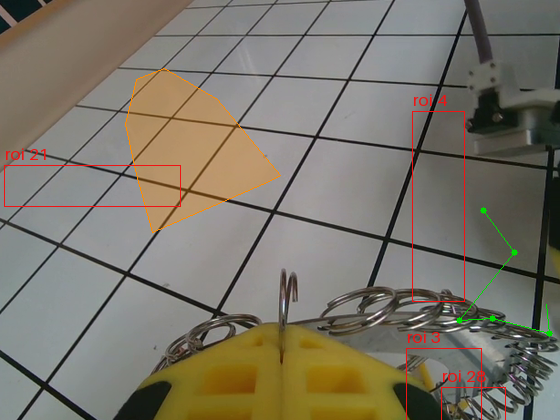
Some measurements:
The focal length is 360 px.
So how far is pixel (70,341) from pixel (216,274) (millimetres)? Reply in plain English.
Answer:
The real-world distance between pixel (70,341) and pixel (216,274) is approximately 129 mm.
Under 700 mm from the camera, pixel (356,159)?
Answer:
Yes
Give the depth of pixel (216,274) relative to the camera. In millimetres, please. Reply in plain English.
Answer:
By my estimate, pixel (216,274) is 294 mm from the camera.
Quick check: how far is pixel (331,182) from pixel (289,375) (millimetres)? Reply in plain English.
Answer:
As the crow flies, pixel (331,182) to pixel (289,375) is 269 mm.
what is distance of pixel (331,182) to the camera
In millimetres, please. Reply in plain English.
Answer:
The camera is separated from pixel (331,182) by 326 mm.
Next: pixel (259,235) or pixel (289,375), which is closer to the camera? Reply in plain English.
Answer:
Of the two, pixel (259,235) and pixel (289,375), the one nearest the camera is pixel (289,375).
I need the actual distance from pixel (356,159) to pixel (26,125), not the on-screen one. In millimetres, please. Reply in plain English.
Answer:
As the crow flies, pixel (356,159) to pixel (26,125) is 488 mm.
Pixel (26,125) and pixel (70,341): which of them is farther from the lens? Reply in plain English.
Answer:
Looking at pixel (26,125) and pixel (70,341), the one further back is pixel (26,125).
